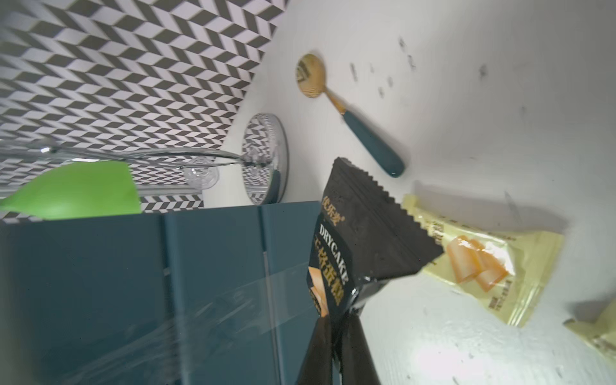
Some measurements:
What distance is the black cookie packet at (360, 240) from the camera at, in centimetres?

7.9 cm

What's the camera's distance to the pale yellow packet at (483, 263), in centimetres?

12.7 cm

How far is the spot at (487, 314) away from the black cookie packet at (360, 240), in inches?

5.1 in

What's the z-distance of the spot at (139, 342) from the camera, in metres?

0.132 m

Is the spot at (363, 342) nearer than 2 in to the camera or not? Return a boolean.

false

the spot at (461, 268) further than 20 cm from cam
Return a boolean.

false

